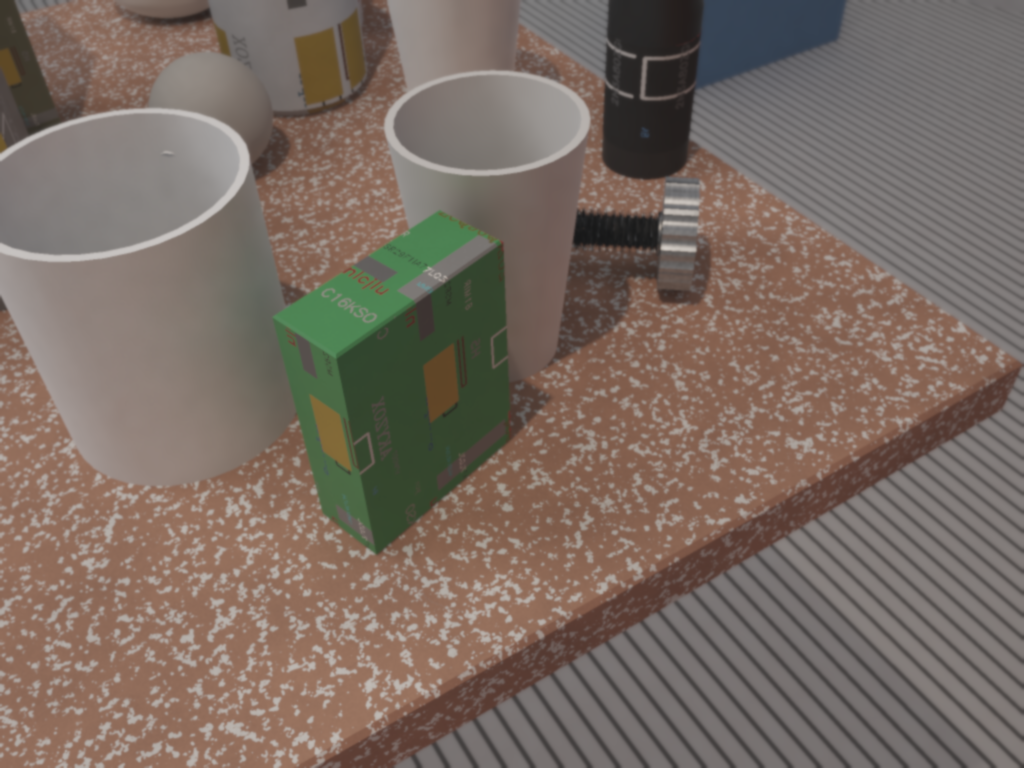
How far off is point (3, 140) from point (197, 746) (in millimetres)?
249

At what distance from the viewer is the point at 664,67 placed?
45.5 centimetres

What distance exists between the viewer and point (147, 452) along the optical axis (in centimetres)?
34.8

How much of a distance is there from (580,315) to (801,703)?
0.932m

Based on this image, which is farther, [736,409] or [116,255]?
[736,409]

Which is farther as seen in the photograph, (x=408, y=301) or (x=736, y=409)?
(x=736, y=409)

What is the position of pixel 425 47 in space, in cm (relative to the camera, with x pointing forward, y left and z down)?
(48.1, 4.2, -16.4)

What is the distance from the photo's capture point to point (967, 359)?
0.398 m

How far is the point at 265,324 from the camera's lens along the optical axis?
34.8 cm

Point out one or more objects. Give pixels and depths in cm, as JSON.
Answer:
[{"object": "mug", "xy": [152, 313], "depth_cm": 30.8}, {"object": "cup", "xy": [502, 199], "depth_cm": 32.3}]

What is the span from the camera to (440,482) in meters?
0.347

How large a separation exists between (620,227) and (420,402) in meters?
0.149

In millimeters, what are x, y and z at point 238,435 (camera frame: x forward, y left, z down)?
(358, 99, 19)

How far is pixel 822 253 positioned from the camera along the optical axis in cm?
45.0

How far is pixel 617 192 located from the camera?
49.0cm

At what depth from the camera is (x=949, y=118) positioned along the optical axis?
7.092ft

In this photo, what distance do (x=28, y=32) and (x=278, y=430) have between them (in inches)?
16.68

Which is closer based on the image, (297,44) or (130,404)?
(130,404)
